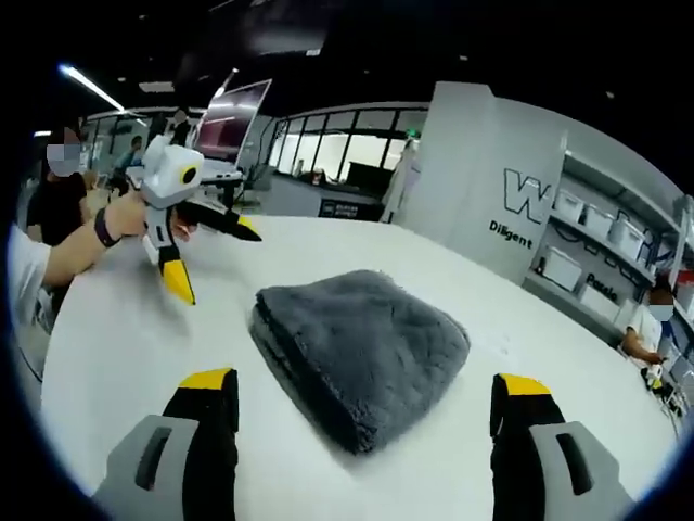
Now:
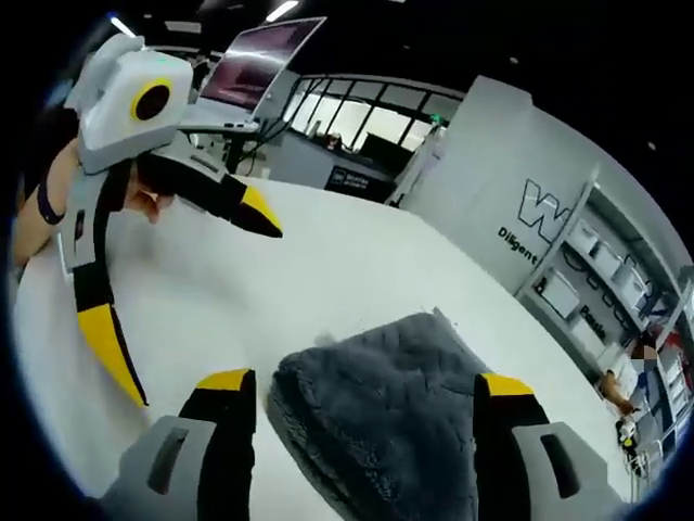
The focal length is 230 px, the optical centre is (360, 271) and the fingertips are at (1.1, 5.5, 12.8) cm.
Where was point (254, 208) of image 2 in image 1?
[244, 226]
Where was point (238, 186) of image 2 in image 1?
[234, 215]
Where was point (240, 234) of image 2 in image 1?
[238, 243]
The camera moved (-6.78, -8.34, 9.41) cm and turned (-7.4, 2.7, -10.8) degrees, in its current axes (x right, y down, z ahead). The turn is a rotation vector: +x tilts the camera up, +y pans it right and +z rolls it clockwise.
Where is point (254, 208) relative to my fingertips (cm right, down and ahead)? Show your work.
Match in image 1: (244, 226)
Lens distortion: too large to triangulate
Depth by eye ~ 16.5 cm
Right of the camera ~ -8.5 cm
Down from the camera ~ -5.0 cm
From the fingertips = (right, down, depth) - fingertips = (-8.5, -5.0, 16.5) - (1.1, 5.5, 12.8) = (-9.6, -10.5, 3.7) cm
Is that point where the fingertips would close? no
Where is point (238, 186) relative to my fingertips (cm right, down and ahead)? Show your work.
Match in image 1: (234, 215)
Lens distortion: too large to triangulate
Depth by eye ~ 15.7 cm
Right of the camera ~ -9.9 cm
Down from the camera ~ -6.9 cm
From the fingertips = (right, down, depth) - fingertips = (-9.9, -6.9, 15.7) - (1.1, 5.5, 12.8) = (-11.0, -12.4, 2.9) cm
Is that point where the fingertips would close? no
